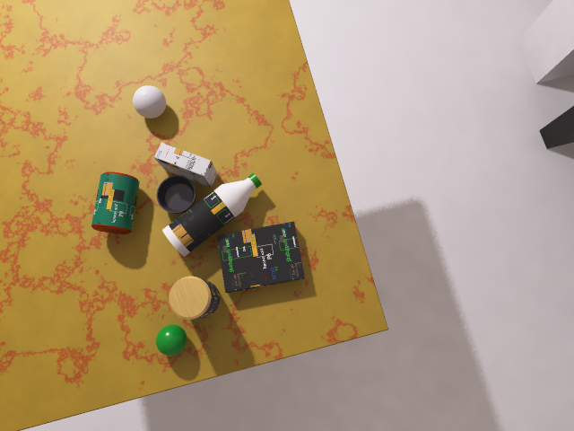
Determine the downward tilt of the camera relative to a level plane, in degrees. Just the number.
78

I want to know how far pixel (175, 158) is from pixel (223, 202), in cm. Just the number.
12.7

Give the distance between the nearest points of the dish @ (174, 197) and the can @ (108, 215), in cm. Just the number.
3.9

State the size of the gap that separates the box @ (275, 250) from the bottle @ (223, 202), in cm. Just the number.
0.6

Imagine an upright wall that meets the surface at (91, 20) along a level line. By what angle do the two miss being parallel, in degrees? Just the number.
90

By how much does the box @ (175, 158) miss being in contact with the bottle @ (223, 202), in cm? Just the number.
2.1

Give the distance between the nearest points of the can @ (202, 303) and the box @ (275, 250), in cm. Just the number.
1.5

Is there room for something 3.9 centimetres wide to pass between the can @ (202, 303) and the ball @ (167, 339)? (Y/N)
N

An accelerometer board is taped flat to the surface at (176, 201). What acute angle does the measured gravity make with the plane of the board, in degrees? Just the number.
90

